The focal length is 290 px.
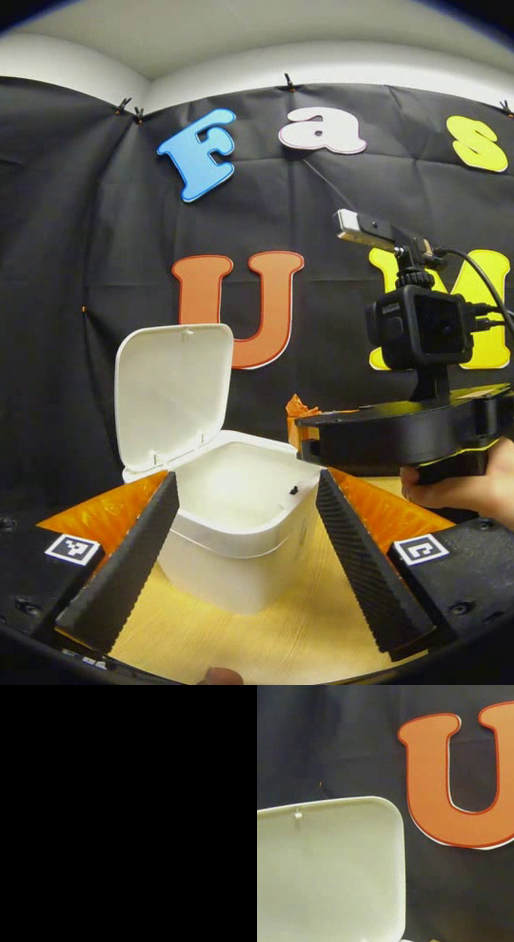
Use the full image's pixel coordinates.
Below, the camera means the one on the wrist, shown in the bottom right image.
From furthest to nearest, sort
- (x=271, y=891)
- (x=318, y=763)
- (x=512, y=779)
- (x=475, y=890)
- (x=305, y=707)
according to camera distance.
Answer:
(x=318, y=763) → (x=305, y=707) → (x=475, y=890) → (x=512, y=779) → (x=271, y=891)

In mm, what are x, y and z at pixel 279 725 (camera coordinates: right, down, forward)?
(-280, -266, 654)

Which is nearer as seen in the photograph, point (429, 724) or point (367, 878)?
point (367, 878)

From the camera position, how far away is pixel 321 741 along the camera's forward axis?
0.708 meters

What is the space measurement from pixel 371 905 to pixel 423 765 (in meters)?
0.420

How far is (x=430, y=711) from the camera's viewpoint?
1.927ft

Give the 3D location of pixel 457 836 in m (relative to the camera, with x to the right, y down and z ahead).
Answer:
(0.148, 0.051, 0.556)

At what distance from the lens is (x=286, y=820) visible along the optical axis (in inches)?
8.57

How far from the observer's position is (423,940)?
2.278ft

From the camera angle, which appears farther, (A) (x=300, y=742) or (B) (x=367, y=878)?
(A) (x=300, y=742)

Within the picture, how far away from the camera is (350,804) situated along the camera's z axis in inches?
9.50

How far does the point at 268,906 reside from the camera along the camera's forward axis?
220mm

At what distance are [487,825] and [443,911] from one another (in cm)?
27.2

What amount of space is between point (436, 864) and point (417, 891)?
115 mm

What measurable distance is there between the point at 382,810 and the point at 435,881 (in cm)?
41.8

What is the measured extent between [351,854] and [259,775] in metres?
0.585

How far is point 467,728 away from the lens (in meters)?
0.522

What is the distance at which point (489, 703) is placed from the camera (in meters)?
0.478

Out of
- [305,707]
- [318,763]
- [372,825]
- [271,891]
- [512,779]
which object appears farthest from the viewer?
[318,763]

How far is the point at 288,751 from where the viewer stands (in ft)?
2.139

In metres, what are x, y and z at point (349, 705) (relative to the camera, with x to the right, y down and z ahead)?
(-0.112, -0.351, 0.737)

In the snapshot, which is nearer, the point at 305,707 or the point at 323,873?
the point at 323,873

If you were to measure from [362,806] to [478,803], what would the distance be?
33.8 cm
